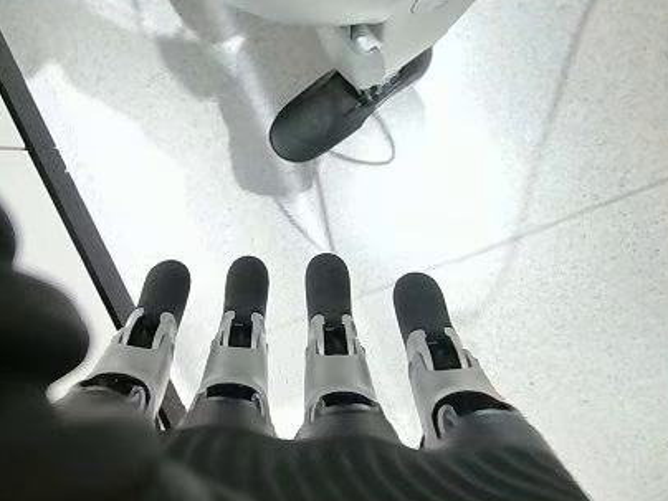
Input: From the camera, how far is the point at [543, 118]?
Output: 55.3 centimeters
Input: Is it more than 43 centimeters from the camera to the point at [566, 121]? (Y/N)
Output: Y
Input: Judging from the image, how far is the point at [566, 121] from the point at [543, 118]?
Output: 2.2 centimeters
Input: Estimate the true distance between the point at [171, 233] and the point at [477, 78].
Output: 36.6 centimeters
